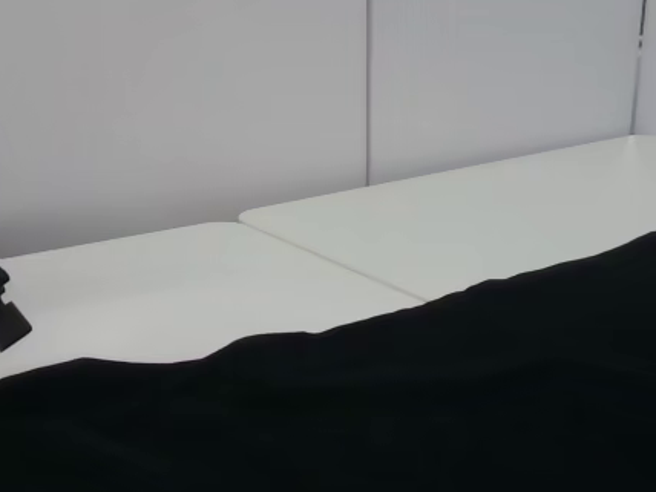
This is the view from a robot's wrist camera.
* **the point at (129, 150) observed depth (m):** 0.86
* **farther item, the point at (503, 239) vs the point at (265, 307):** point at (503, 239)
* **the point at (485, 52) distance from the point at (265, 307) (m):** 0.51
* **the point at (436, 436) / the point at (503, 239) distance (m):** 0.35
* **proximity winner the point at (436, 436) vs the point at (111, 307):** point at (436, 436)
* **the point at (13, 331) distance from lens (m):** 0.50
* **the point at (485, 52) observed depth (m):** 1.03
